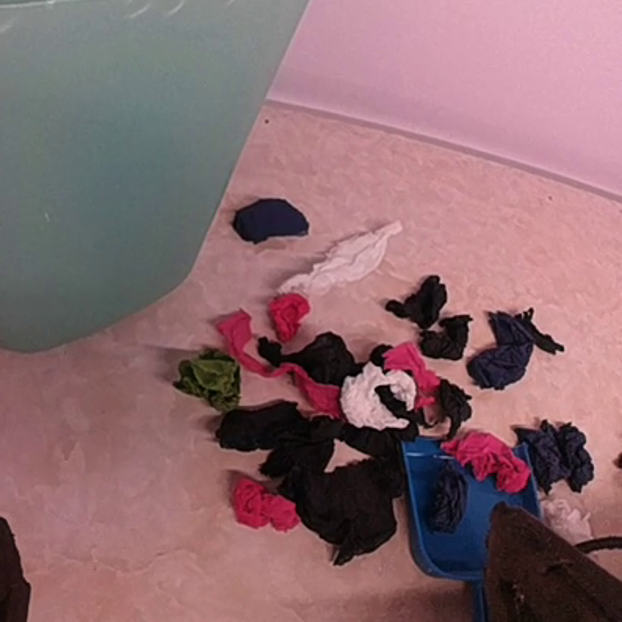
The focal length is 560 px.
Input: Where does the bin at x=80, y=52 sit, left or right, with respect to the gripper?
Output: left
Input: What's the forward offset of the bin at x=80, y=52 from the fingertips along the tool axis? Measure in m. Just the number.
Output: 0.121
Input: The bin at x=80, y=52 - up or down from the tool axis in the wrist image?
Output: up
